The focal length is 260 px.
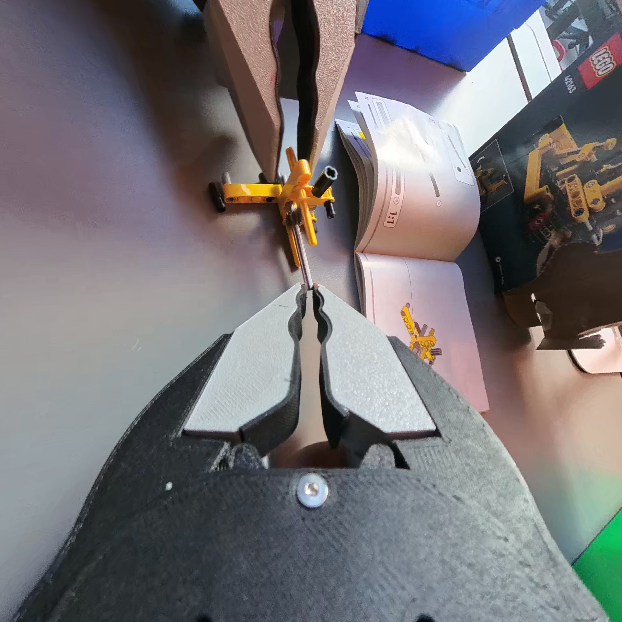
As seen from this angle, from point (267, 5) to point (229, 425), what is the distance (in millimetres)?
152

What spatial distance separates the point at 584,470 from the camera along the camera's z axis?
231 millimetres

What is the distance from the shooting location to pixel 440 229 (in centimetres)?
19.1

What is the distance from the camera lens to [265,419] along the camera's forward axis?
0.07 metres

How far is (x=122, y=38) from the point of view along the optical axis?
0.497 ft

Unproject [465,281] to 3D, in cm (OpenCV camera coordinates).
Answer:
(13.5, -2.6, 22.8)

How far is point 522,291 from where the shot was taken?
25.0 centimetres

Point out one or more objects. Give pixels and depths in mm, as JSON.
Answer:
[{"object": "dark picture box", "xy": [555, 201], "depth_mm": 195}, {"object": "thin grey axle", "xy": [301, 252], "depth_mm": 151}, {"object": "assembly", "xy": [293, 191], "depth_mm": 140}, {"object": "blue box", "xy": [437, 27], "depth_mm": 261}]

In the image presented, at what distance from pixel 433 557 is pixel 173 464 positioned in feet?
0.17

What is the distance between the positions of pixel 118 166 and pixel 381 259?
162 mm

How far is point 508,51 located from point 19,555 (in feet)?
2.31

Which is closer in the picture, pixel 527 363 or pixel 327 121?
pixel 327 121

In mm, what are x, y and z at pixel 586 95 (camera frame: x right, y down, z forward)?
(184, -143, 174)

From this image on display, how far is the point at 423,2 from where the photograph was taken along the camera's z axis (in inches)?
9.38

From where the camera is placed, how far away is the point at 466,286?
0.23 meters

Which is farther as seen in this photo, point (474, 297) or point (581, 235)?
point (474, 297)

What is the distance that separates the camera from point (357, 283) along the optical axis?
179mm

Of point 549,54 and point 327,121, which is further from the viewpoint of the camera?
point 549,54
